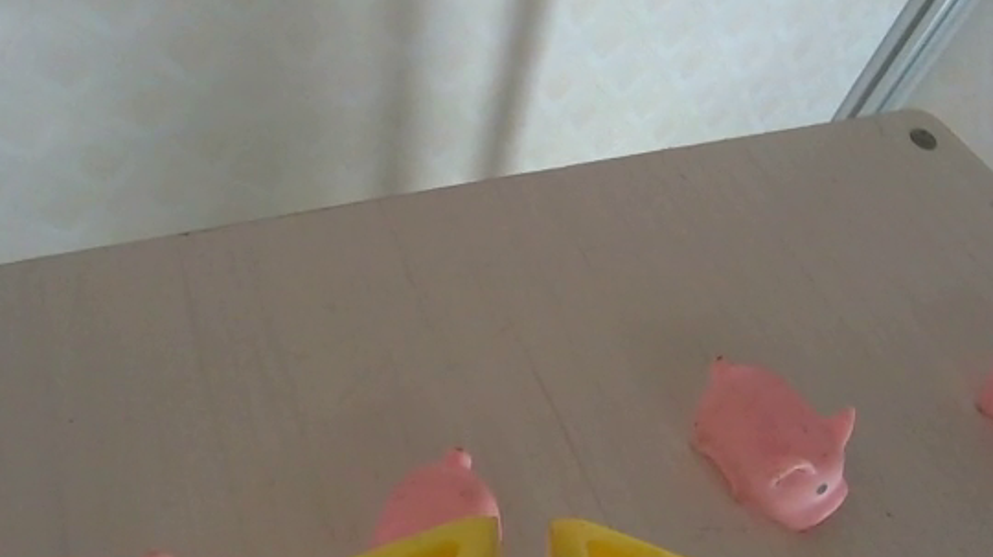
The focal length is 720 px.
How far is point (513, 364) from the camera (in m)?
0.215
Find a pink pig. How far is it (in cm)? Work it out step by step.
Location: (776, 453)
Endpoints: (698, 412), (845, 480)
Size in the image = √((845 - 698)² + (480 - 412)²) = 162 px
Actual size ≈ 4.1 cm
Distance from the camera = focal length · actual size / size in the image = 720 · 4.1 / 162 = 18.2 cm
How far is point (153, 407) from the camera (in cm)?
18.9
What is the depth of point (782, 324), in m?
0.242
